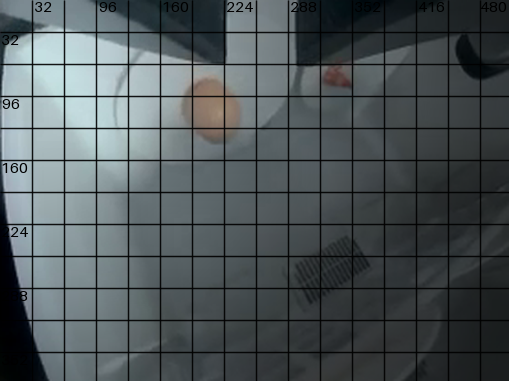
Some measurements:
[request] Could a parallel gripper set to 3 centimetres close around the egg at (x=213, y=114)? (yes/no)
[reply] No
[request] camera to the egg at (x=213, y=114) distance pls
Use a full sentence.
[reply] The egg at (x=213, y=114) is at a depth of 20.2 centimetres.
